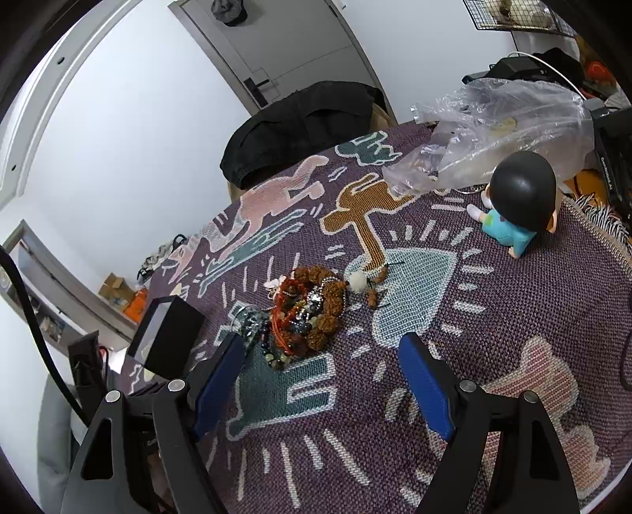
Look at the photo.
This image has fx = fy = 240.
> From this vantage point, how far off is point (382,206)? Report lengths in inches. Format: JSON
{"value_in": 11.5}
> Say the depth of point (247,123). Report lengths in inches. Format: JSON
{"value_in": 24.5}
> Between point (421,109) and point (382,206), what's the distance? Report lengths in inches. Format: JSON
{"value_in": 6.5}
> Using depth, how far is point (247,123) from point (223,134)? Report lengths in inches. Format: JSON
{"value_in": 38.7}
